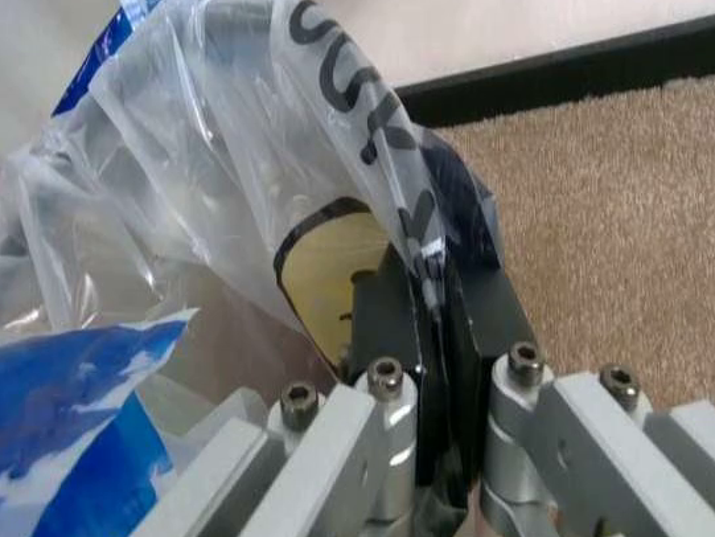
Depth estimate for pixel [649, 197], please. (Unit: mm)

381mm.

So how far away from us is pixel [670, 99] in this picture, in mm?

398mm.

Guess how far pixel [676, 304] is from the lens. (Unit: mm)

344mm.

